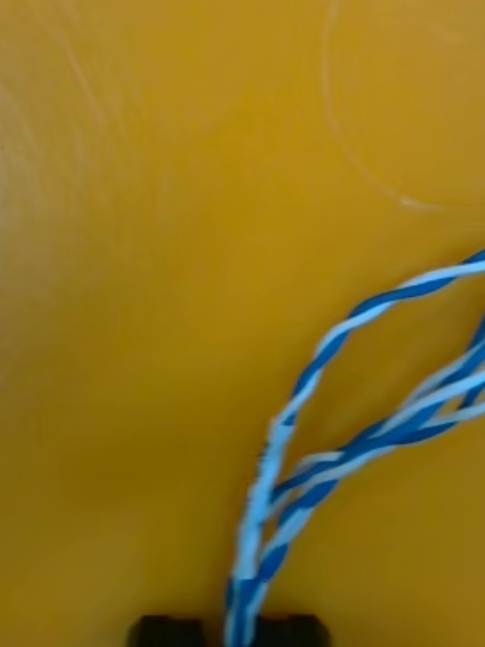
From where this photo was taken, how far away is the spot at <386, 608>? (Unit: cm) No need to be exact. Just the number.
10
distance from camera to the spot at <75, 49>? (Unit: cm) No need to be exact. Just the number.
7
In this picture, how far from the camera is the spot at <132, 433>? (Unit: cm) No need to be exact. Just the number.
9
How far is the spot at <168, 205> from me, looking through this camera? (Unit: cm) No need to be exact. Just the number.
7
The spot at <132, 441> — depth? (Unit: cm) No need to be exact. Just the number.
9
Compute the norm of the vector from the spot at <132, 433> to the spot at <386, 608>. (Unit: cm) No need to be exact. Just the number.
5
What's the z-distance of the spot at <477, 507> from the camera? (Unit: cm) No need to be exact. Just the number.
9
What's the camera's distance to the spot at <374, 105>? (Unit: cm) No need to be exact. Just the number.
7
